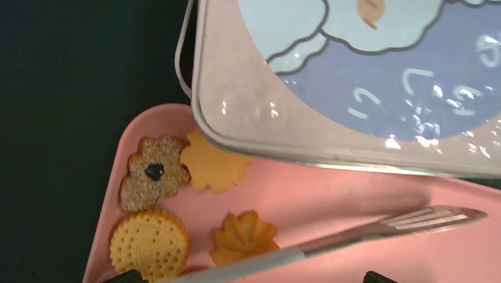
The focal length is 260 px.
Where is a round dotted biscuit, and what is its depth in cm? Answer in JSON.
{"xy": [149, 243], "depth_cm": 15.8}
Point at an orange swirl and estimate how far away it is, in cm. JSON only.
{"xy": [243, 236], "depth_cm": 16.4}
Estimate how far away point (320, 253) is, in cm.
14.6
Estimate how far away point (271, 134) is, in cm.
10.8
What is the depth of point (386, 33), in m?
0.118
